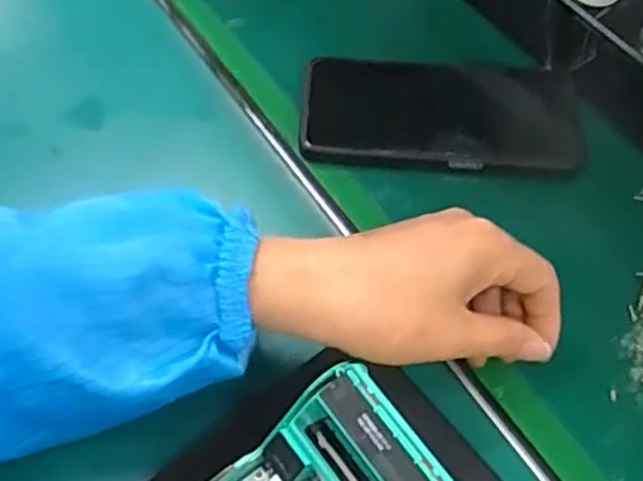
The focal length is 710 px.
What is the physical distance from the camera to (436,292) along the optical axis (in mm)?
289

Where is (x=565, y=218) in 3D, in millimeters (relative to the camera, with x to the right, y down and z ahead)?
(136, -12, 393)

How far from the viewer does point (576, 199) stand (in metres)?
0.40

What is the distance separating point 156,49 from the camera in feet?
1.60

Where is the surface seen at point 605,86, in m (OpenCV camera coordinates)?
(0.174, -0.095, 0.432)

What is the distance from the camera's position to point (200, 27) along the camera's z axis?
1.504ft

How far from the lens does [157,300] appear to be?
10.81 inches

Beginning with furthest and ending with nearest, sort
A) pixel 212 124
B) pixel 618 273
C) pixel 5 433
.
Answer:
pixel 212 124 > pixel 618 273 > pixel 5 433

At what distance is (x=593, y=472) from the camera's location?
0.33m

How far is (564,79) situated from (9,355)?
350 mm

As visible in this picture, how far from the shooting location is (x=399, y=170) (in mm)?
409

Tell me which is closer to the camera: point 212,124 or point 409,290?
point 409,290

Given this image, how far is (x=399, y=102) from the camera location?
1.397ft

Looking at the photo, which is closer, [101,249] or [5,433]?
[101,249]

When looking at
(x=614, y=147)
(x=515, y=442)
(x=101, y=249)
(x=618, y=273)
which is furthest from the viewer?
(x=614, y=147)

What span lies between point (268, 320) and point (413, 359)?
6.3 centimetres

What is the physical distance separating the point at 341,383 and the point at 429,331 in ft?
0.14

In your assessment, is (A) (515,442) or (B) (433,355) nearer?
(B) (433,355)

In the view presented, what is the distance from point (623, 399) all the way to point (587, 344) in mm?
31

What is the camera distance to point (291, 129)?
0.44 m

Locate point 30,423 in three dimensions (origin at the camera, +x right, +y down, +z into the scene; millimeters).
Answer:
(-123, 78, 303)

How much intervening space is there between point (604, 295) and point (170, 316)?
0.23 m

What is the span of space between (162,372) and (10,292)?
0.06 metres
